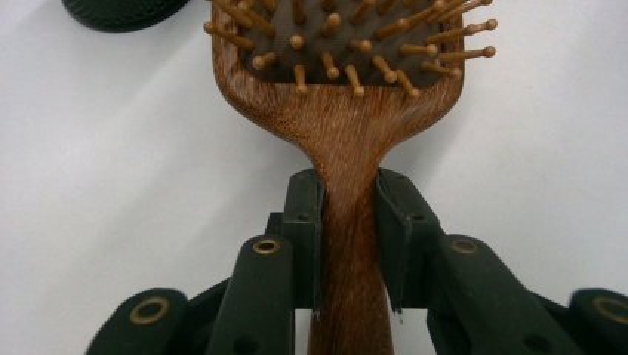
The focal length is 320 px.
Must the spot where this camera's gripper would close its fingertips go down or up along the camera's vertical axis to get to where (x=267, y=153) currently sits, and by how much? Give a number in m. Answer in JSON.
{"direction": "up", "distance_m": 0.019}

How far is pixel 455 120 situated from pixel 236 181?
0.338ft

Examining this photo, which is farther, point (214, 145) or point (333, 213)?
point (214, 145)

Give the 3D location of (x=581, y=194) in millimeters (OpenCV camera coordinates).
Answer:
(111, 7, 132)

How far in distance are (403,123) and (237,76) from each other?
0.046 metres

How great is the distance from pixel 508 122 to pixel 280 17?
116 millimetres

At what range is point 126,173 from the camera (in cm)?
14.7

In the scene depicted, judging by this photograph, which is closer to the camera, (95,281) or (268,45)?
(268,45)

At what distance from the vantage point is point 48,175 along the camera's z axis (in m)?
0.148

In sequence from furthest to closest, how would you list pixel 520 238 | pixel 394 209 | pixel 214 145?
pixel 214 145 > pixel 520 238 > pixel 394 209

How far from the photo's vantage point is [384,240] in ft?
0.264

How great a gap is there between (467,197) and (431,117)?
6.0 centimetres

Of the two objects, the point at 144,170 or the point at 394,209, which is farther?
the point at 144,170

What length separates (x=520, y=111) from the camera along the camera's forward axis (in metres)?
0.147

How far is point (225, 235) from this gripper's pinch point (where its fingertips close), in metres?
0.054

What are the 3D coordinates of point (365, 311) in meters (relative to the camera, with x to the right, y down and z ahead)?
(0.012, 0.033, 0.079)

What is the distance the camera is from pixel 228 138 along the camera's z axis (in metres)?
0.150

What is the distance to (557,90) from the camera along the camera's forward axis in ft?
0.488

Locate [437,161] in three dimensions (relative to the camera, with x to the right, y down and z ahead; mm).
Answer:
(54, -7, 141)

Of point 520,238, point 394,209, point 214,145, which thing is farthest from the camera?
point 214,145

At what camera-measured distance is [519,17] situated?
0.166 metres

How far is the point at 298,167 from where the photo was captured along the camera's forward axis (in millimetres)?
143

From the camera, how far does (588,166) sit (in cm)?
13.6

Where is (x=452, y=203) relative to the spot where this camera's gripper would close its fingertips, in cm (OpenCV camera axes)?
(4.8, 0.3, 2.0)

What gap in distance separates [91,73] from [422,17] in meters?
0.169

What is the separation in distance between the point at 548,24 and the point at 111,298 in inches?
9.43

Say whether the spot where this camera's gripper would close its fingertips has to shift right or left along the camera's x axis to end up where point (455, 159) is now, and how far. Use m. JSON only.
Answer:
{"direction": "right", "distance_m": 0.052}
